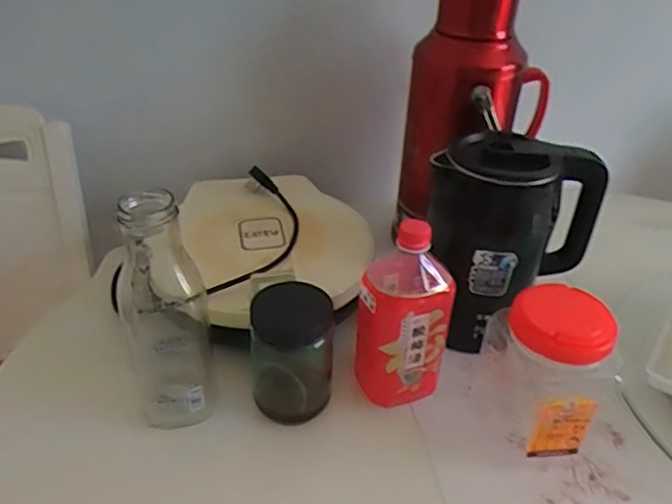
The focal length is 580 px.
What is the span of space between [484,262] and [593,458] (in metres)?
0.234

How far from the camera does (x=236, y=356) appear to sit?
25.66 inches

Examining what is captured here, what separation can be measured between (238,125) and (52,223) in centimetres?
35.1

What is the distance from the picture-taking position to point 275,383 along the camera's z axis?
2.075 ft

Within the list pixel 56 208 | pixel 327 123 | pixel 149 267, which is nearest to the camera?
pixel 149 267

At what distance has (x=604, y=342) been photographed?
53.4 cm

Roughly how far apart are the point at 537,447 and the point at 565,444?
0.028 m

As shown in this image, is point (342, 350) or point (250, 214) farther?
point (250, 214)

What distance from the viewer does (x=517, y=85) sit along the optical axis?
779mm

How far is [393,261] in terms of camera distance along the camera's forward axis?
24.89 inches

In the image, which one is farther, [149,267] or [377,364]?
[377,364]

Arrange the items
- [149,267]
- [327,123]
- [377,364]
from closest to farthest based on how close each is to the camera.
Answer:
[149,267] < [377,364] < [327,123]

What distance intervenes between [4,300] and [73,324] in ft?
1.724

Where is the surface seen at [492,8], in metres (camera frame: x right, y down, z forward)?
(0.191, -0.297, 0.715)

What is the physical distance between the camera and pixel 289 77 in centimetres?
84.5

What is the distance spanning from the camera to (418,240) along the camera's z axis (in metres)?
0.560

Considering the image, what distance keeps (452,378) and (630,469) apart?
0.661 feet

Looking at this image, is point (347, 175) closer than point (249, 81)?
No

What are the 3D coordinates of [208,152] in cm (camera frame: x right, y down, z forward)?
(-21.7, -17.0, 99.1)

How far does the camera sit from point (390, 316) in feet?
1.902

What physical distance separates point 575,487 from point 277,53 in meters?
0.608

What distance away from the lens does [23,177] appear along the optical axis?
2.886ft

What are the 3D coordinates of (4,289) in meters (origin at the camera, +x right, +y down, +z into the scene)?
(-0.608, 0.069, 1.056)
